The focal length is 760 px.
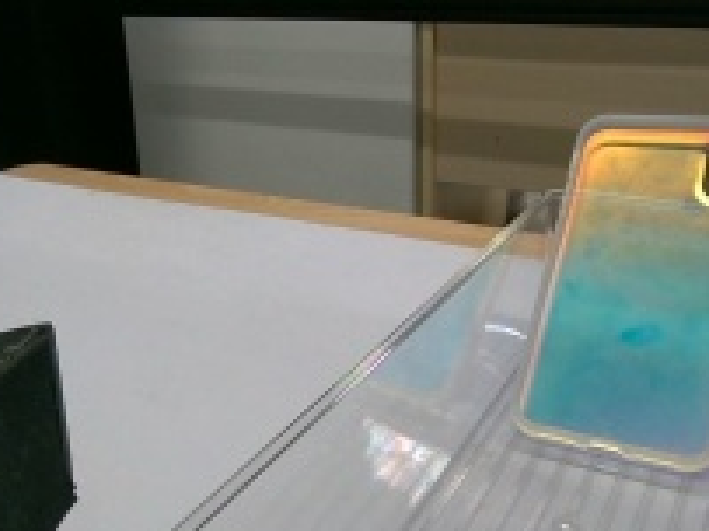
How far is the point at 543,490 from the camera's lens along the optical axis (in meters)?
0.26

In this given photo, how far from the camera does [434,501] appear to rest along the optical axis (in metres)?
0.25

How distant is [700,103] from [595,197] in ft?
3.83

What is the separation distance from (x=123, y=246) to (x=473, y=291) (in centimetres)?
30.0

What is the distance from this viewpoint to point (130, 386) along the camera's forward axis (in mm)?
332

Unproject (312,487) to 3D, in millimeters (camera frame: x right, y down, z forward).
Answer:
(-10, 55, 185)

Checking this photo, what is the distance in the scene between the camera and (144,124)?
1.92 metres

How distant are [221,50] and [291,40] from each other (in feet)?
0.62

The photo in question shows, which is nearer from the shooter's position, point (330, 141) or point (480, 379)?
point (480, 379)

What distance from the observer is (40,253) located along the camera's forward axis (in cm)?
48.5

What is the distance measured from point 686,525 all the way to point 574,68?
4.266 ft

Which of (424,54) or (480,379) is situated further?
(424,54)

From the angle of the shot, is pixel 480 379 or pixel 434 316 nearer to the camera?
pixel 434 316

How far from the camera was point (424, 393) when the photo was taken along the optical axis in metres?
0.24

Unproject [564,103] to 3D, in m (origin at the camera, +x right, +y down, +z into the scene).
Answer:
(0.397, -0.306, 1.454)

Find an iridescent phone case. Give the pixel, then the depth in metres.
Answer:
[647, 305], 0.291 metres

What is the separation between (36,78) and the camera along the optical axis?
156.8 cm

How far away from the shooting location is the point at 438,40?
152.4 centimetres
